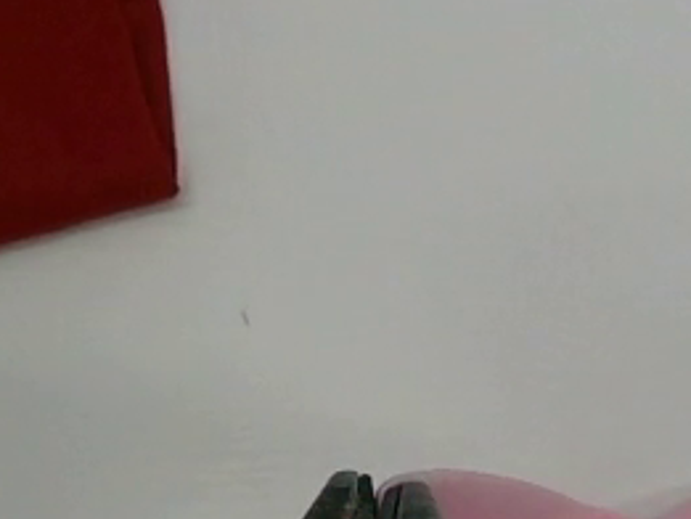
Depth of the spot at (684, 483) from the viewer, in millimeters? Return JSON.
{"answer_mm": 384}

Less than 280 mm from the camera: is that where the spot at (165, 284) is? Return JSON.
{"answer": false}

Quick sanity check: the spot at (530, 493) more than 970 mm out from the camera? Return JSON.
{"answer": false}

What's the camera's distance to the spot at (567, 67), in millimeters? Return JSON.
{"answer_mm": 465}

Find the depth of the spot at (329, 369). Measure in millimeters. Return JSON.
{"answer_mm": 418}

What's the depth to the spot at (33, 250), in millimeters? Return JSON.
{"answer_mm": 453}

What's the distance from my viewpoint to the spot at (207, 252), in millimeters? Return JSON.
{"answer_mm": 445}

